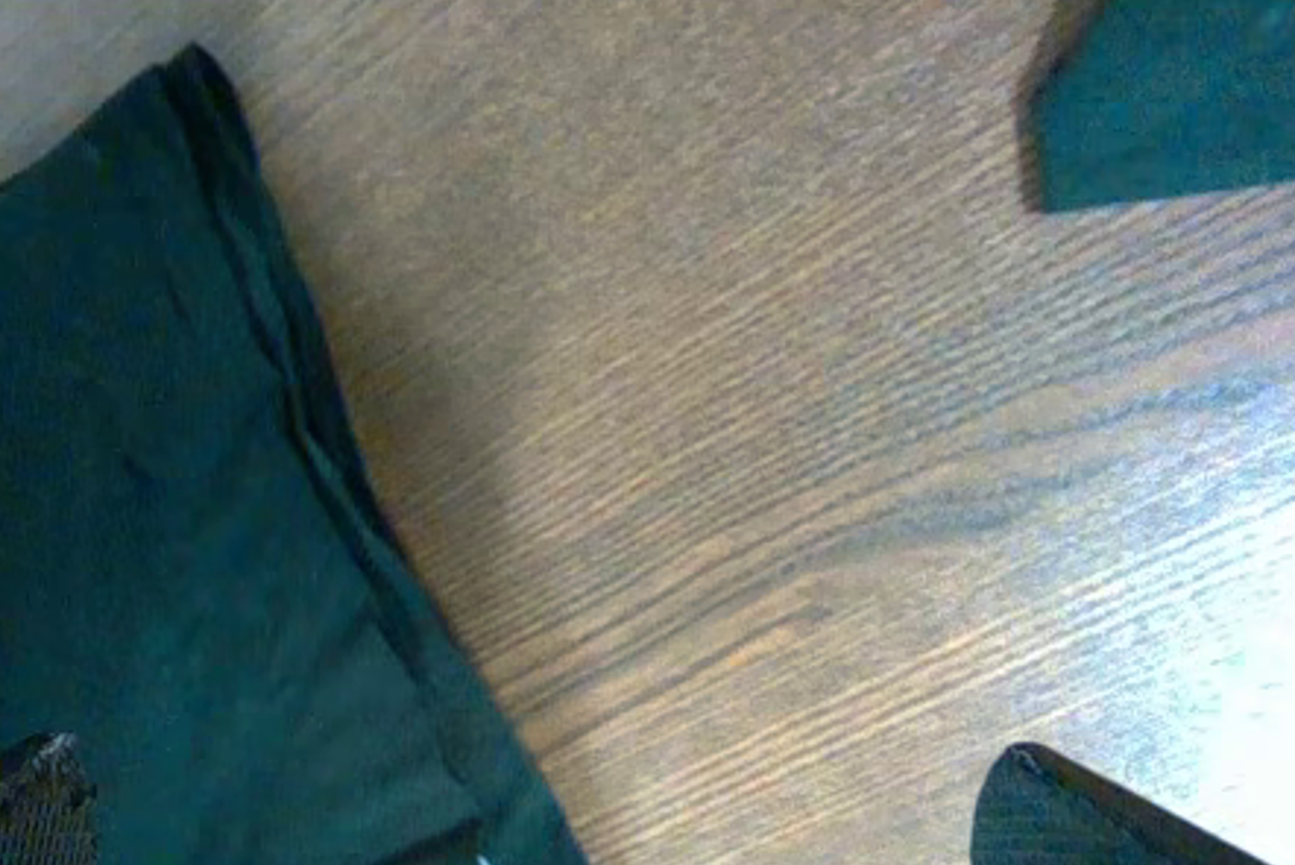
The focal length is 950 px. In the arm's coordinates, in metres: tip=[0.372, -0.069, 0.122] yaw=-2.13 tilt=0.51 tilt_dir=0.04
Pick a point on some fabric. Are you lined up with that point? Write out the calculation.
Fabric: at (1275, 57)
Spot straight below the gripper: (708, 580)
Gap right in the picture: about 0.109 m
Gap up in the picture: about 0.107 m
Picture right, in the arm's axes = (cos(yaw), sin(yaw)) = (cos(-2.13), sin(-2.13)) = (-0.531, -0.848)
Picture up, in the arm's axes = (-sin(yaw), cos(yaw)) = (0.848, -0.531)
Move = gap right * picture right + gap up * picture up = 0.109 * (-0.531, -0.848) + 0.107 * (0.848, -0.531) = (0.033, -0.149) m
Target = tip + move = (0.372, -0.069) + (0.033, -0.149) = (0.405, -0.218) m
Distance to move = sqrt(0.033^2 + (-0.149)^2) = 0.153 m
Lined up (within 0.02 m)? 0.153 >= 0.02, so no
